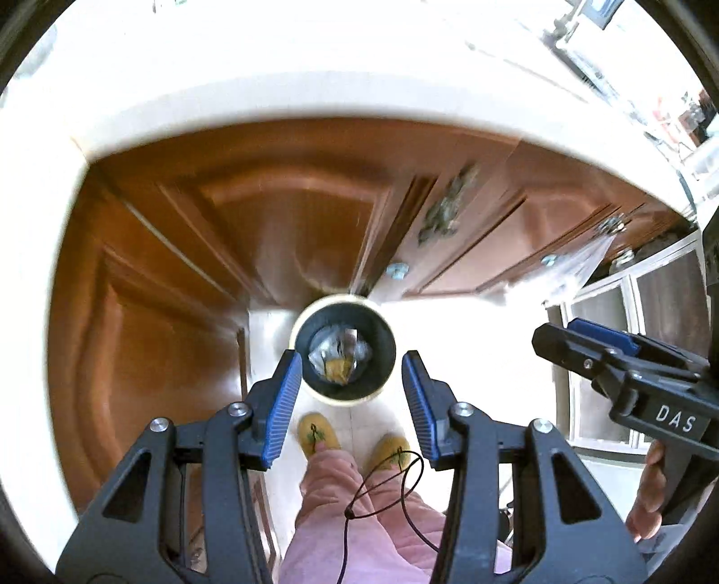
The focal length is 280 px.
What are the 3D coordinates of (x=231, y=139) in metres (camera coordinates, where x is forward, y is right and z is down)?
(0.151, -0.080, -0.094)

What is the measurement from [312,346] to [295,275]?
1.126 feet

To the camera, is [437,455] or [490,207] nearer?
[437,455]

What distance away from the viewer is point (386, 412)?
2.604 ft

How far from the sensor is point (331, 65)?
0.131 m

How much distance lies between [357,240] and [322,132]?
7.49 inches

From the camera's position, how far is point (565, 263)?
0.507 metres

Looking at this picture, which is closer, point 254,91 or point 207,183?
point 254,91

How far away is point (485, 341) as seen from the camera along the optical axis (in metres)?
0.862

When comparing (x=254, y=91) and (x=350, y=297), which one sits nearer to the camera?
(x=254, y=91)

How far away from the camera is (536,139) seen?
162mm

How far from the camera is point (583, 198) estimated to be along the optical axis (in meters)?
0.256

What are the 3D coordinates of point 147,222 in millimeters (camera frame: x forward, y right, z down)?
(220, -211, -63)

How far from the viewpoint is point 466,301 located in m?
0.887

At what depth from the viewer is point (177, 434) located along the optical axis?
63 mm

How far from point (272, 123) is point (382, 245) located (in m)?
0.244

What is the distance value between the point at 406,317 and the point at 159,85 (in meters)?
0.829

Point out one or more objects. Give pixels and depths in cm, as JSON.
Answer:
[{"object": "round cream-rimmed trash bin", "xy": [344, 401], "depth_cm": 61.0}]
